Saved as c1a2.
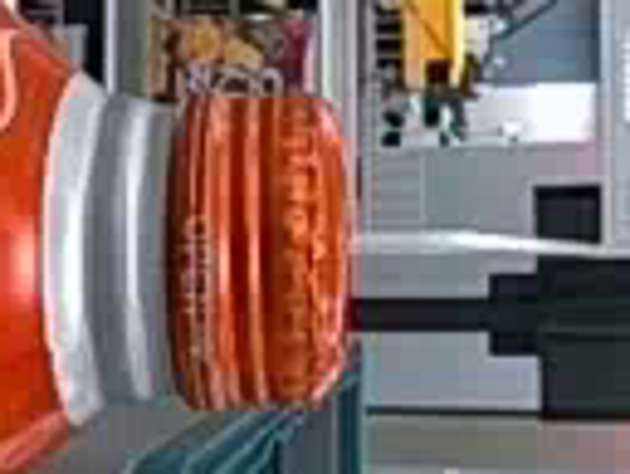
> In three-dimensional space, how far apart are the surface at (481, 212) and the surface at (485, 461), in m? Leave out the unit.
0.52
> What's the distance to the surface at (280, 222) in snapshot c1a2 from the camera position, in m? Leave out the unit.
0.12
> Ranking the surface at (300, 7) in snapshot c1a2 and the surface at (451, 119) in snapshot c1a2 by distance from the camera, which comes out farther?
surface at (451, 119) in snapshot c1a2
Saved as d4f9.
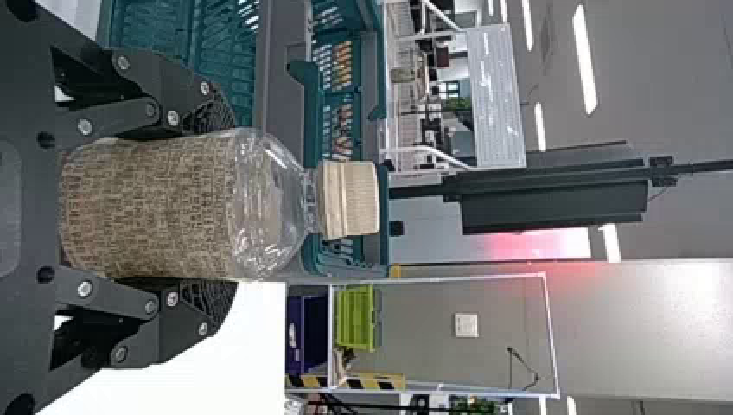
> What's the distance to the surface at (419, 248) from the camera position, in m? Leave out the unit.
2.32
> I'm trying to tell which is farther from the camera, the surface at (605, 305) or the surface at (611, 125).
surface at (611, 125)
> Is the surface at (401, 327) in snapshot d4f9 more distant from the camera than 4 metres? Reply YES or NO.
NO.
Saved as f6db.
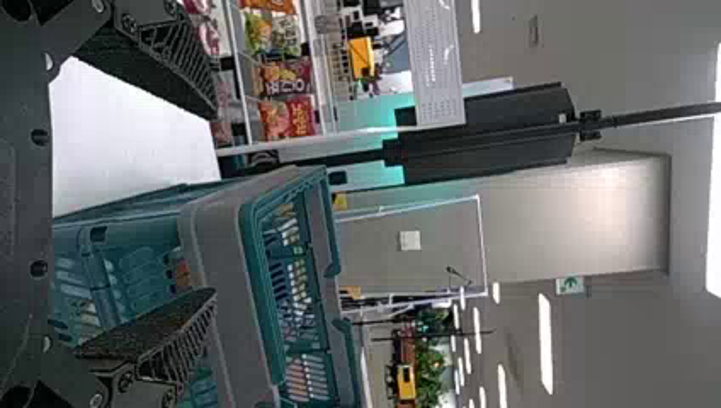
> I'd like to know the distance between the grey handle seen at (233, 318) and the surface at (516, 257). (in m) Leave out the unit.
2.31
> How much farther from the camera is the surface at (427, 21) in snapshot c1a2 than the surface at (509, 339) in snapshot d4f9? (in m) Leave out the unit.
5.32
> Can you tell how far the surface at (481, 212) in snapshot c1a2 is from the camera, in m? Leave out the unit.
2.17
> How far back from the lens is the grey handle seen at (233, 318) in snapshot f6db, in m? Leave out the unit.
0.29
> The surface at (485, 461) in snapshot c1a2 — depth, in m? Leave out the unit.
2.22
